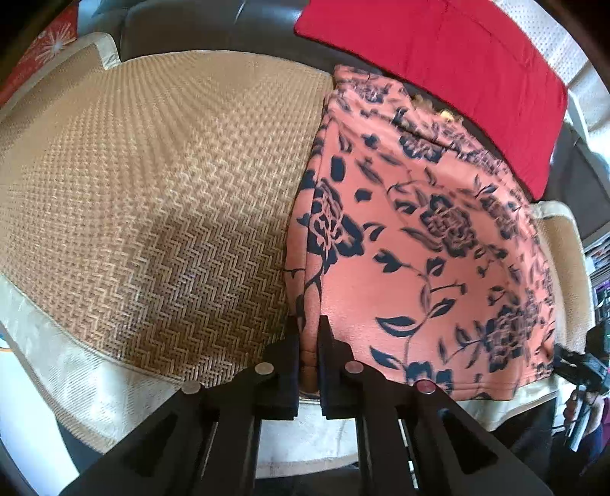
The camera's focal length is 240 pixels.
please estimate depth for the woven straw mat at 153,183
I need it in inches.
6.1
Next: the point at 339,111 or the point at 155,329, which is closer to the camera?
point at 155,329
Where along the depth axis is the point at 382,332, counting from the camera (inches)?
6.3
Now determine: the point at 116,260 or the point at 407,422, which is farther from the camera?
point at 116,260
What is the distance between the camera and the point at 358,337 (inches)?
6.0
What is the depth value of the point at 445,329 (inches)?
6.8
